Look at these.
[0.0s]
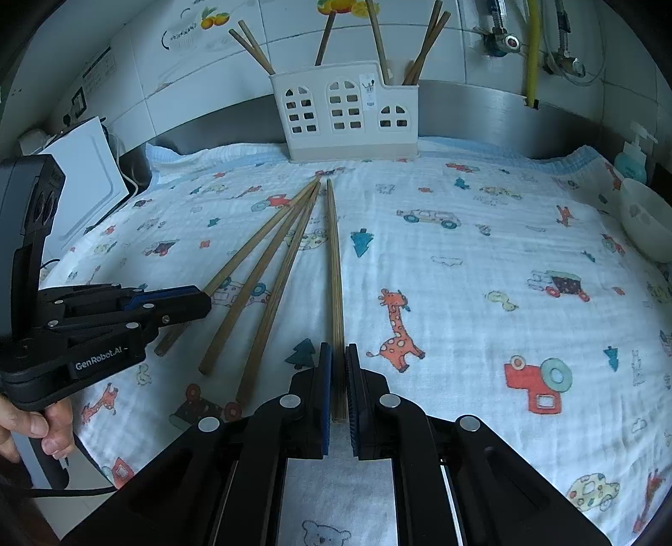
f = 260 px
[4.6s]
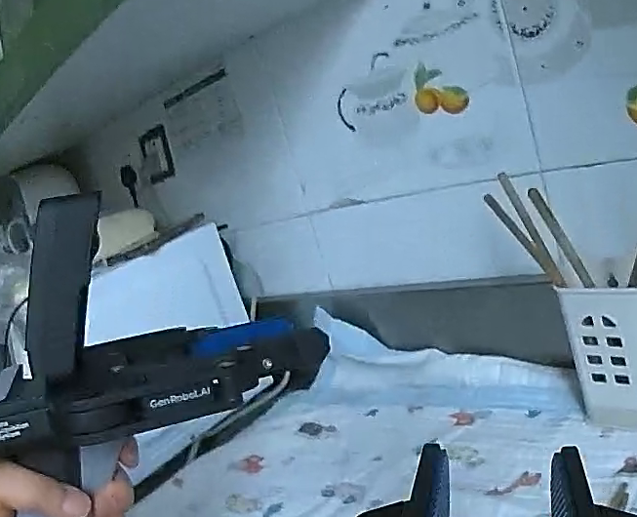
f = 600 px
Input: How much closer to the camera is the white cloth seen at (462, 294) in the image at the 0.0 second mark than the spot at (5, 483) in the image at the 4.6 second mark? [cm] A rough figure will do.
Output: 9
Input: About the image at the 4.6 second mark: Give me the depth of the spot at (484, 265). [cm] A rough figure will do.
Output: 64
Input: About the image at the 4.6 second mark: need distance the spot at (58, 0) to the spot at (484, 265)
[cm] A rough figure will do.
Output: 52
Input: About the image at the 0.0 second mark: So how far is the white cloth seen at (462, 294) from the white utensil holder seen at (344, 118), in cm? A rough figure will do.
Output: 27
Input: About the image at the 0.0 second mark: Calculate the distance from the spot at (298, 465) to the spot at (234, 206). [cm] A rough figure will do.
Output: 27
